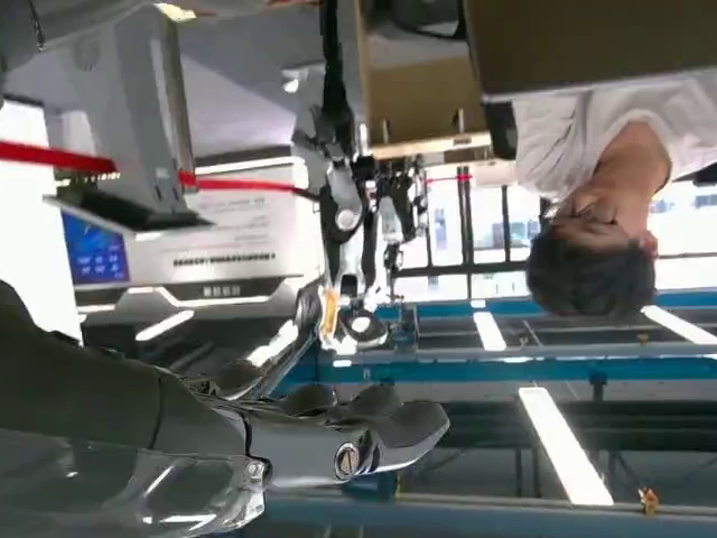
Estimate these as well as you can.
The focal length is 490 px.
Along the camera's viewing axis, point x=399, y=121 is 8.7 ft out.
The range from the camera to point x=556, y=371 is 14.7 ft.
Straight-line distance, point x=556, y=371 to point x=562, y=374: 0.2 ft.
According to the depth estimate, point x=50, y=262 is 11.3 ft from the camera.
